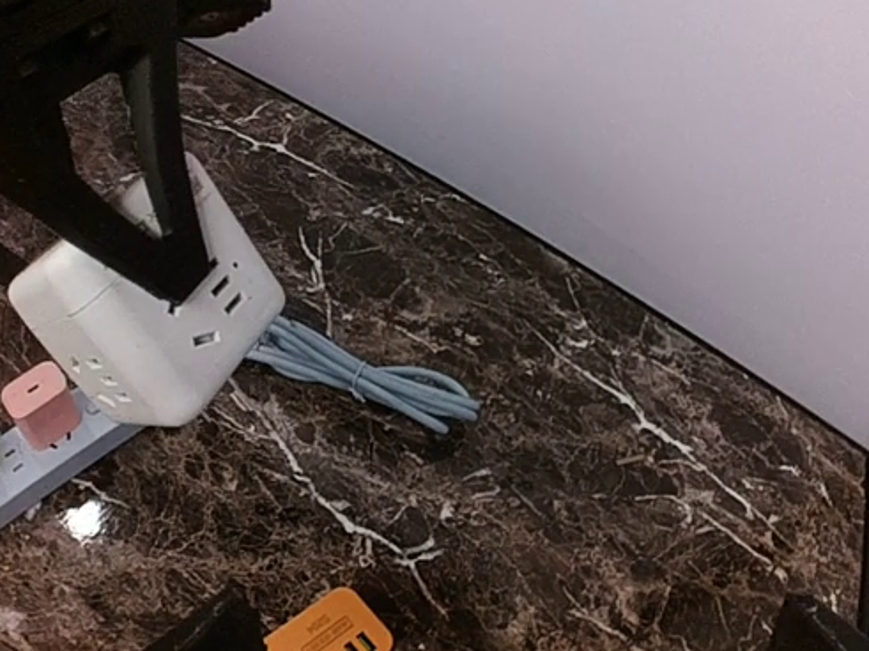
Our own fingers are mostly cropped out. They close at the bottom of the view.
Q: In the wrist camera, up or down from the end effector centerline, how far is the orange power strip at (333, 643)?
A: Down 201 mm.
Q: Project the fingertip-to-orange power strip at (333, 643) vector onto the approach axis: how long is it?
A: 130 mm.
Q: Which way should the end effector shift to line up with the orange power strip at (333, 643), left or right?
A: Left.
